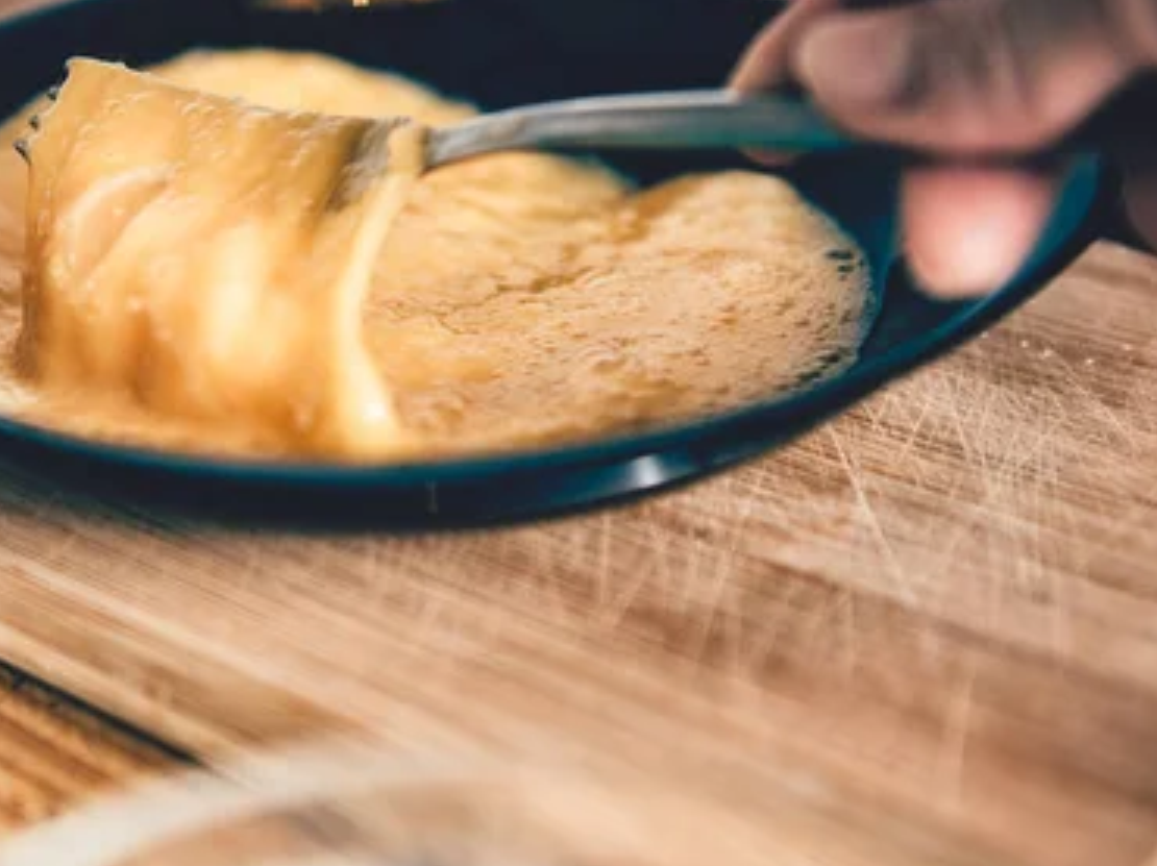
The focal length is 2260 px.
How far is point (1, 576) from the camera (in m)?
0.33
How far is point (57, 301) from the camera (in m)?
0.35
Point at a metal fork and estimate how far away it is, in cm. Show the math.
Pixel: (645, 126)
Endpoints: (429, 132), (861, 142)
Span in the image = √((861 - 429)² + (142 - 132)²) = 432 px
Physical span ≈ 6.5 cm
Depth = focal length × physical span / span in the image = 2260 × 6.5 / 432 = 34.0 cm
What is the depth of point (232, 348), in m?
0.34
